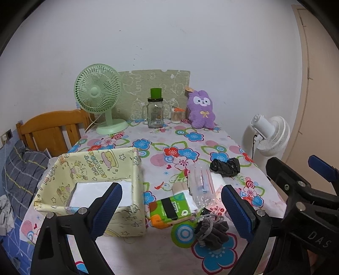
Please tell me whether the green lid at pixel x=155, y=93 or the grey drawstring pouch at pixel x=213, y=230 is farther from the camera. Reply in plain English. Looking at the green lid at pixel x=155, y=93 and the grey drawstring pouch at pixel x=213, y=230, the one further back is the green lid.
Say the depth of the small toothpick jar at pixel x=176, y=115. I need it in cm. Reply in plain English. The small toothpick jar at pixel x=176, y=115 has a depth from the camera of 65.4 centimeters.
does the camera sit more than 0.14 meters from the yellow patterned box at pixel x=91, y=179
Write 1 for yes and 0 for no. 1
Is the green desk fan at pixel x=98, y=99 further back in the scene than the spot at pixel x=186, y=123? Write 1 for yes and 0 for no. 0
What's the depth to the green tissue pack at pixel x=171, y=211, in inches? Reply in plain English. Relative to the camera, the green tissue pack at pixel x=171, y=211 sits at a depth of 8.3 inches.
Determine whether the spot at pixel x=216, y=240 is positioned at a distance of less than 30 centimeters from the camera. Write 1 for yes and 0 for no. 1
